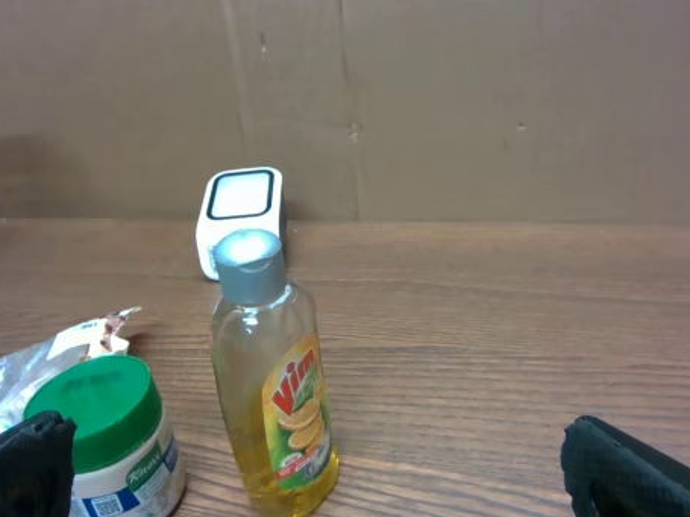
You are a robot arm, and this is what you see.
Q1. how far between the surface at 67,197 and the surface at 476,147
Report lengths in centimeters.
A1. 63.0

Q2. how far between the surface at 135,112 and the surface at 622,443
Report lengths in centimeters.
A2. 71.1

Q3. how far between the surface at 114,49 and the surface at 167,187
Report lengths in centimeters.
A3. 19.2

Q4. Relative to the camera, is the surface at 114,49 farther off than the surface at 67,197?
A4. no

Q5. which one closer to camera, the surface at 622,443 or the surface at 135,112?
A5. surface at 622,443

